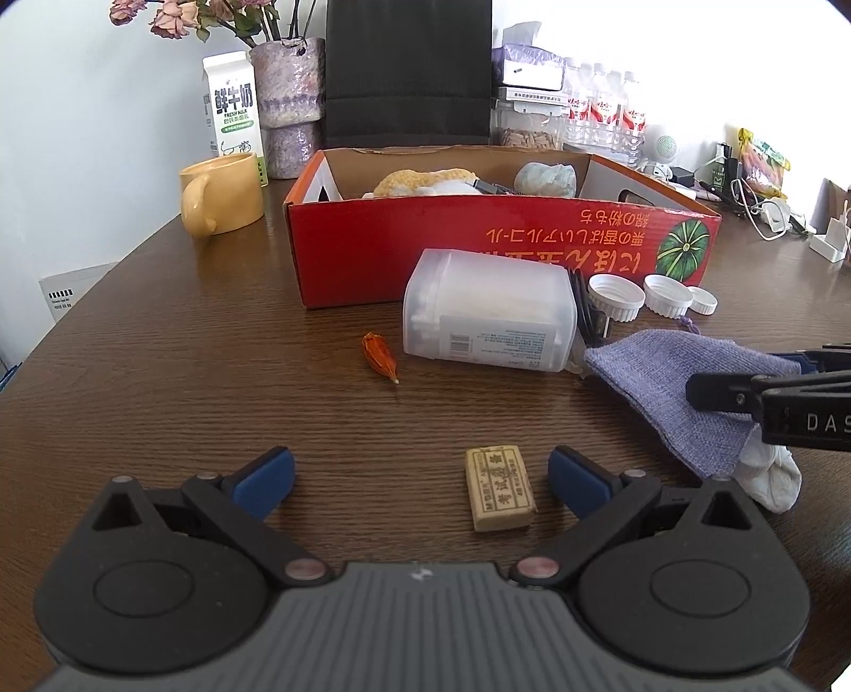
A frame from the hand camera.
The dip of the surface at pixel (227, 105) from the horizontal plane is 89°.
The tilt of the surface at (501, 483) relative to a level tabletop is 3°.
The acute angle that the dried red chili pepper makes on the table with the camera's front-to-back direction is 27°.
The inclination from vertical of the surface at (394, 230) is 3°.
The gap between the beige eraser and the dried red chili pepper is 6 cm.
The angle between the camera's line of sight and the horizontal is 37°.
